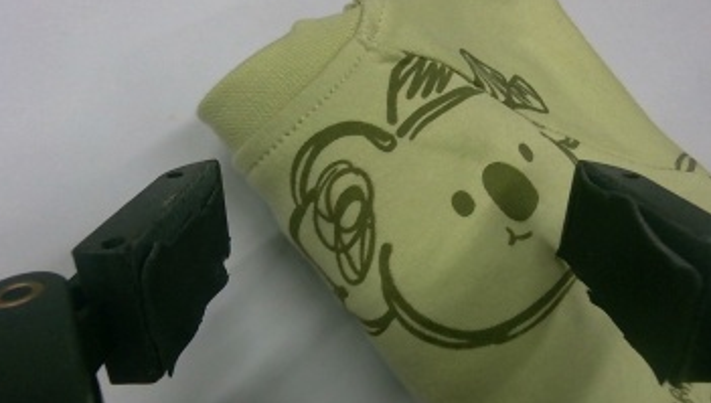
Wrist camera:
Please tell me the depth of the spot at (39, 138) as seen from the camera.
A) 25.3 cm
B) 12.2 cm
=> B
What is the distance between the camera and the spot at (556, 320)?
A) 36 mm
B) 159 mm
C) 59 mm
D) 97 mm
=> D
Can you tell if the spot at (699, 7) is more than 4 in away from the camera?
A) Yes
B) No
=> A
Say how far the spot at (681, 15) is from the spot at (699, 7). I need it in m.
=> 0.016 m
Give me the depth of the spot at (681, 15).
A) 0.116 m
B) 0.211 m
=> B
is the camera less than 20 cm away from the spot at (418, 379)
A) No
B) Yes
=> B
